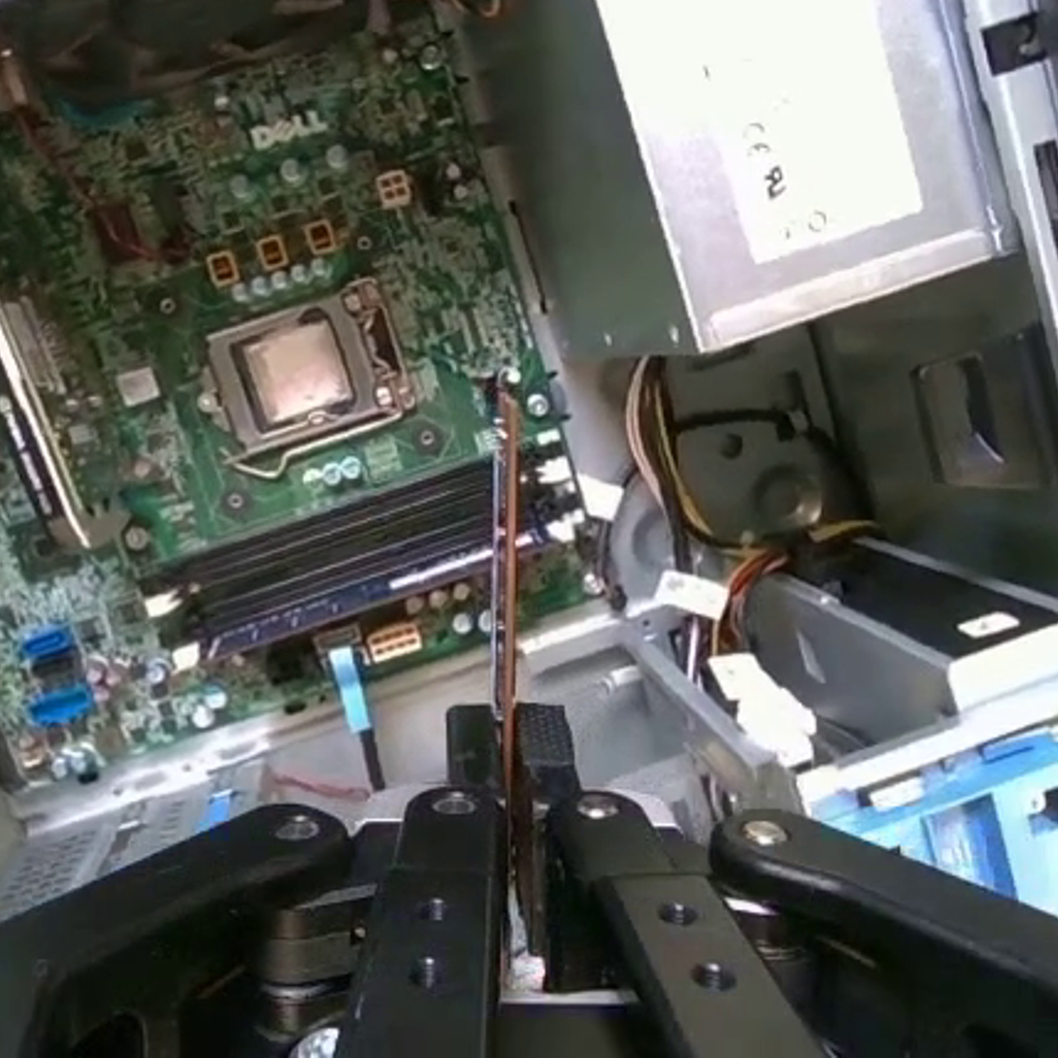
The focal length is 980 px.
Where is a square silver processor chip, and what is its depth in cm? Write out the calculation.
Location: (309, 373)
Opposite edges: (218, 413), (398, 347)
Apparent size = √((398 − 218)² + (413 − 347)²) = 192 px
Actual size ≈ 7.0 cm
Depth = focal length × actual size / apparent size = 980 × 7.0 / 192 = 35.7 cm
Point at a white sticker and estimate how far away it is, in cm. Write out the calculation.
Location: (807, 119)
Opposite edges: (704, 76), (884, 48)
Apparent size = √((884 − 704)² + (76 − 48)²) = 182 px
Actual size ≈ 4.3 cm
Depth = focal length × actual size / apparent size = 980 × 4.3 / 182 = 23.2 cm
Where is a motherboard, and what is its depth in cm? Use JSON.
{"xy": [166, 353], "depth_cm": 35.6}
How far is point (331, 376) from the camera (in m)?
0.356
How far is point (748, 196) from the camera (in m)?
0.222
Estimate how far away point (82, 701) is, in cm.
36.4
